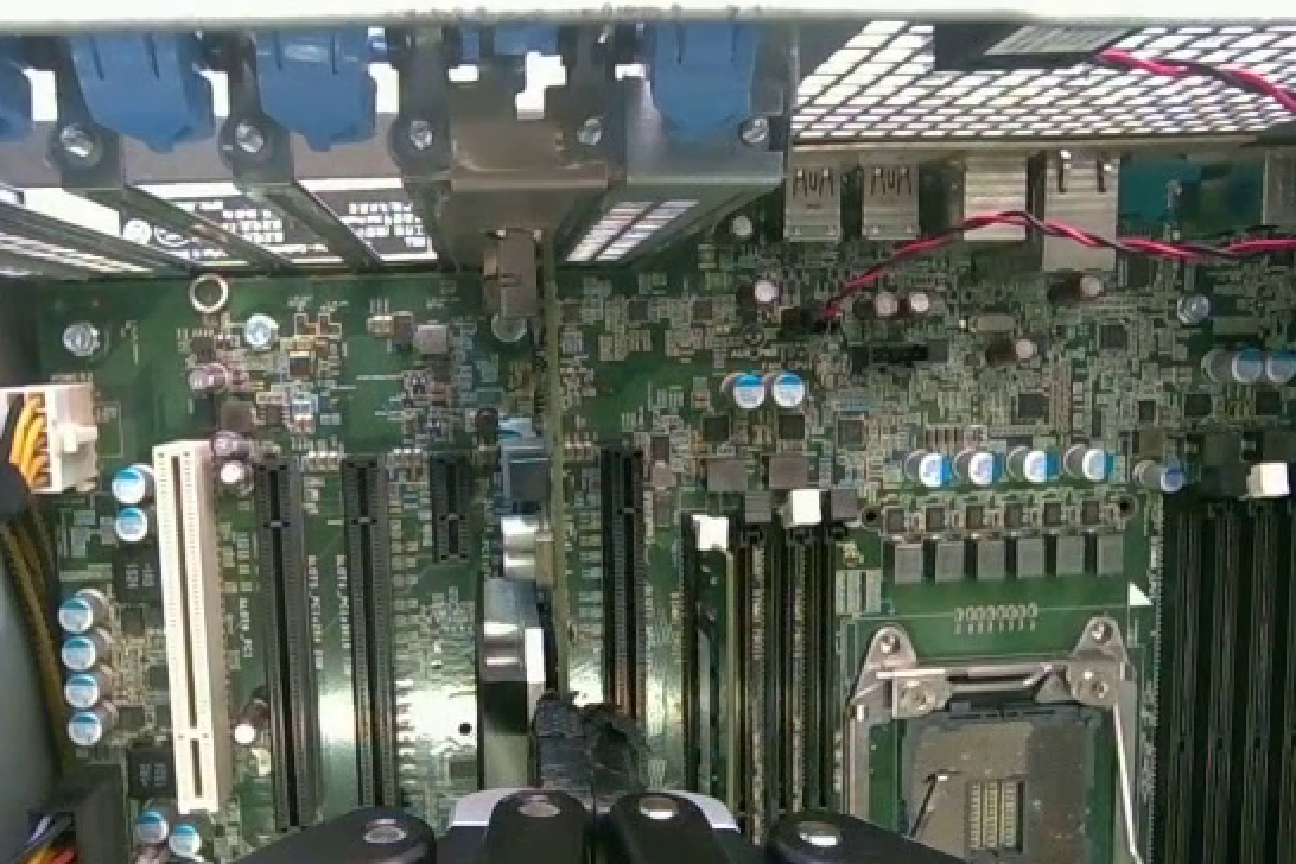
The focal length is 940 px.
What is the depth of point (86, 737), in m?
0.217
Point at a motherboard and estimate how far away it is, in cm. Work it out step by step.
Position in the image: (834, 540)
Edges: (53, 518), (1163, 552)
Size in the image = sqrt((1163 - 53)**2 + (552 - 518)**2) = 1111 px
True size ~ 27.6 cm
Distance from the camera = focal length * true size / size in the image = 940 * 27.6 / 1111 = 23.4 cm
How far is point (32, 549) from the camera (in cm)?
21.5
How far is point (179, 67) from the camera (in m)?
0.098
